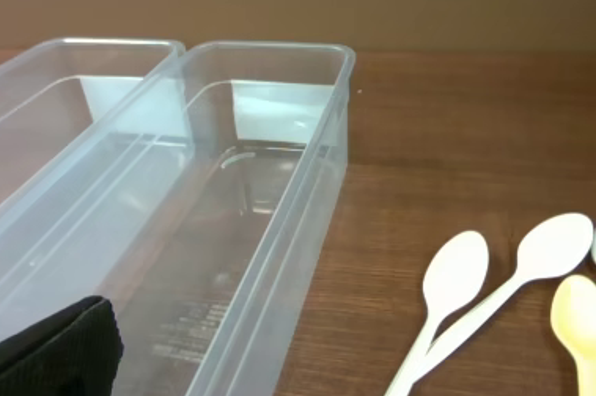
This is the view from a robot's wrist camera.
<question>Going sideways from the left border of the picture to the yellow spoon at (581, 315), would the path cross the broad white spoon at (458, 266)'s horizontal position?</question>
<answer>Yes.</answer>
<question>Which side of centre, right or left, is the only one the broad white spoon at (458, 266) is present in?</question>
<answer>Right.</answer>
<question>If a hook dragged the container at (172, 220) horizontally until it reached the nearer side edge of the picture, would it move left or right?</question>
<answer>Left.</answer>
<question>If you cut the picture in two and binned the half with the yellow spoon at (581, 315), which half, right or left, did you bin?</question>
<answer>Right.</answer>
